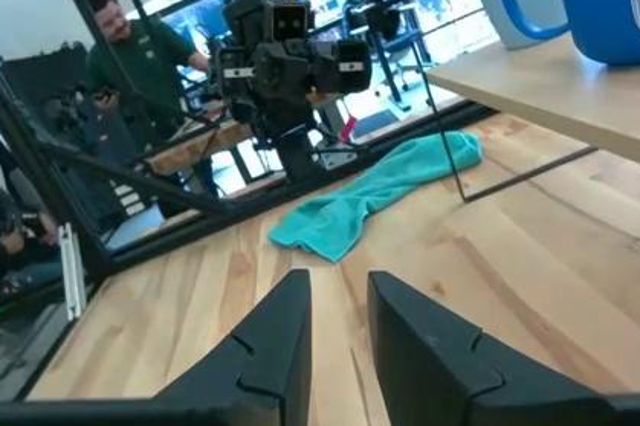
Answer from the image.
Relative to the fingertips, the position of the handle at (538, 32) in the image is higher.
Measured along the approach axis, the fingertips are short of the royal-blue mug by 18.0 centimeters.
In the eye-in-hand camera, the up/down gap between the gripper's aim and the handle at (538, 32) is 4.8 centimeters up.
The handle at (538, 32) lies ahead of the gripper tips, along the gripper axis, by 24.3 centimeters.
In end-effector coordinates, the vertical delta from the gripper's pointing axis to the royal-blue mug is 4.5 centimeters up.
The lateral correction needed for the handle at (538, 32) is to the right.
